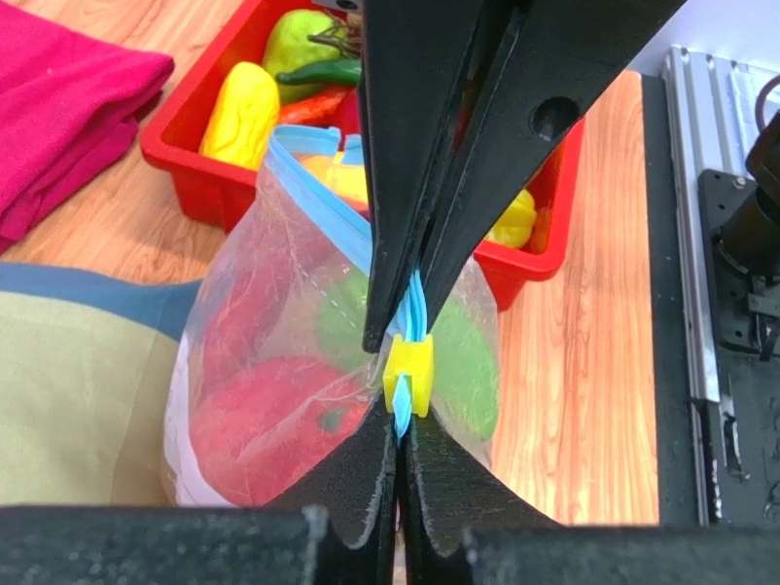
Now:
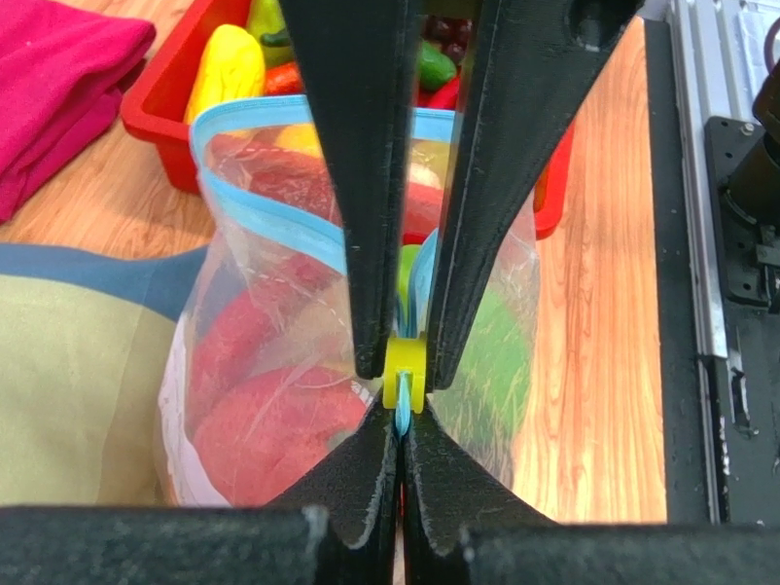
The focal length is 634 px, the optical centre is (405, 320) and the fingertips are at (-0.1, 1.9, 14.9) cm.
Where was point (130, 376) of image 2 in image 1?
[142, 398]
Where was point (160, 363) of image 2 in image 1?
[167, 384]
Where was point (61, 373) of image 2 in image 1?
[77, 393]
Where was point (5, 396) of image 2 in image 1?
[22, 414]
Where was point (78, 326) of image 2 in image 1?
[94, 347]
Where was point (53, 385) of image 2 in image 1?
[68, 405]
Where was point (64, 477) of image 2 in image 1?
[76, 495]
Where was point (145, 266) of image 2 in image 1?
[159, 291]
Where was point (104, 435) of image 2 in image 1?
[115, 456]
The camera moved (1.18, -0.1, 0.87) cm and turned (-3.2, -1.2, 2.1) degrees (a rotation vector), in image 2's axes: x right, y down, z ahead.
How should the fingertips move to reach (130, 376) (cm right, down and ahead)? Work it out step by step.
Same point in image 1: (142, 398)
Lens distortion: small
With the camera's turn undone = (142, 398) rotated by (3.2, 1.2, -2.1) degrees = (161, 371)
Shift in x = 161 − 130 = 31 px
Pixels from centre = 161 − 405 = -244 px
Depth = (focal length × move right − pixels from centre × move ahead) ÷ shift = (634 × 1.18 − (-244) × 0.87) ÷ 31 = (748.12 − (-212.28)) ÷ 31 = 960.4 ÷ 31 = 31.0 cm
Right of the camera = (x − centre x) × depth ÷ focal length = (130 − 405) × 31.0 ÷ 634 = -13.4 cm
Down from the camera = (y − centre y) × depth ÷ focal length = (376 − 320) × 31.0 ÷ 634 = 2.7 cm
Offset = (right, down, depth) − fingertips = (-13.4, 2.7, 31.0) − (-0.1, 1.9, 14.9) = (-13.3, 0.8, 16.1) cm
Between the fingers? no
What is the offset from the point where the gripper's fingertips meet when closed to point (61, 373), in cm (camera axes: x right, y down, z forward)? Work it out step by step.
Same point in image 1: (77, 393)
Lens distortion: small
With the camera's turn undone = (77, 393) rotated by (3.2, 1.2, -2.1) degrees = (98, 368)
Shift in x = 98 − 61 = 37 px
Pixels from centre = 98 − 405 = -307 px
Depth = (focal length × move right − pixels from centre × move ahead) ÷ shift = (634 × 1.18 − (-307) × 0.87) ÷ 37 = (748.12 − (-267.09)) ÷ 37 = 1015.21 ÷ 37 = 27.4 cm
Right of the camera = (x − centre x) × depth ÷ focal length = (61 − 405) × 27.4 ÷ 634 = -14.9 cm
Down from the camera = (y − centre y) × depth ÷ focal length = (373 − 320) × 27.4 ÷ 634 = 2.3 cm
Offset = (right, down, depth) − fingertips = (-14.9, 2.3, 27.4) − (-0.1, 1.9, 14.9) = (-14.8, 0.4, 12.5) cm
Between the fingers? no
